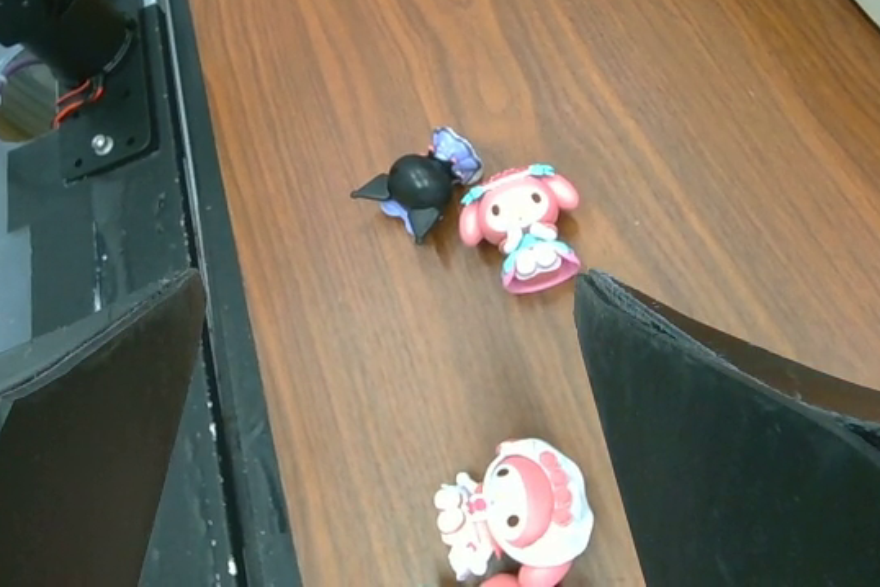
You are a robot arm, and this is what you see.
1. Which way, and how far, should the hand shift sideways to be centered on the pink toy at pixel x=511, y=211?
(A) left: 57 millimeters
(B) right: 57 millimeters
B
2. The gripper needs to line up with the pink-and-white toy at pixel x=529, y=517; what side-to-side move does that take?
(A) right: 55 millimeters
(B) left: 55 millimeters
A
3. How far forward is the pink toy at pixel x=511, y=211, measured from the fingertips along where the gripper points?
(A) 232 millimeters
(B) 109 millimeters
B
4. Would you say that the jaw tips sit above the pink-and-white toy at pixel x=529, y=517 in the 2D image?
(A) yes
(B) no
A
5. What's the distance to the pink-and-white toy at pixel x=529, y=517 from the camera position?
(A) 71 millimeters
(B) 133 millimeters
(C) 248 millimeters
C
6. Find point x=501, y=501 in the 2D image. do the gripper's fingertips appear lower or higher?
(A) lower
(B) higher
B
